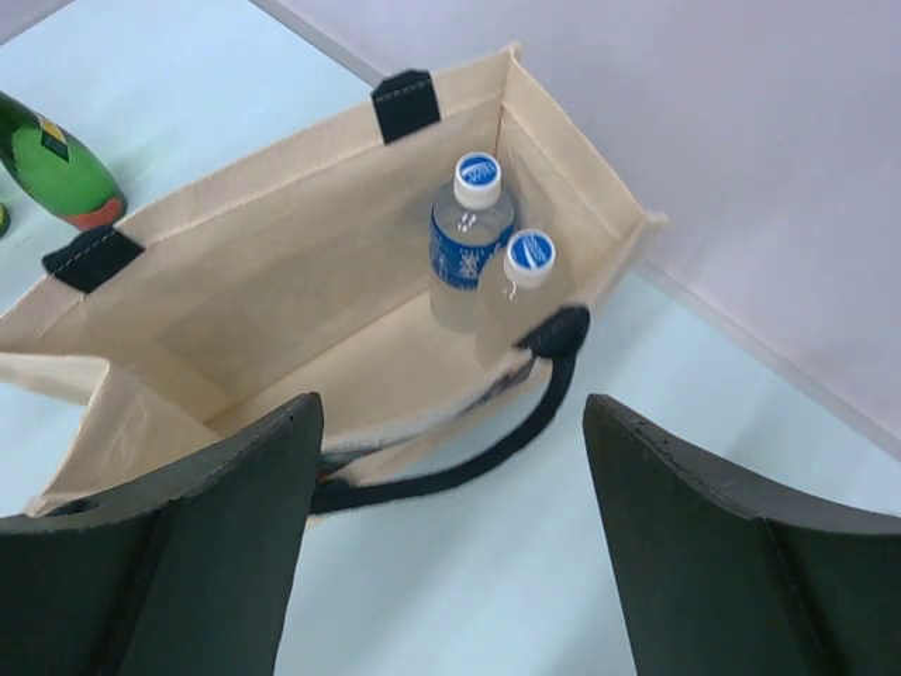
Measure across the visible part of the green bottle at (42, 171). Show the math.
Actual size ≈ 6.6 cm
Edge pixels: (24, 190), (77, 138)
Size in the image = √((77 − 24)² + (190 − 138)²) = 74 px
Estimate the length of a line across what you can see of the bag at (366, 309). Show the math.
Actual size ≈ 29.8 cm
Edge pixels: (62, 463), (620, 182)
Size in the image = √((620 − 62)² + (463 − 182)²) = 625 px
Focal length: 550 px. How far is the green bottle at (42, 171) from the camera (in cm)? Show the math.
Distance from the camera = focal length × actual size ÷ size in the image = 550 × 6.6 ÷ 74 = 49.1 cm
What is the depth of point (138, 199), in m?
0.574
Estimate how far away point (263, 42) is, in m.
0.655
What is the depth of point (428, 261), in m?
0.490
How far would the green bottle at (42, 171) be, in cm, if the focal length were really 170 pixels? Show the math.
Distance from the camera = focal length × actual size ÷ size in the image = 170 × 6.6 ÷ 74 = 15.2 cm
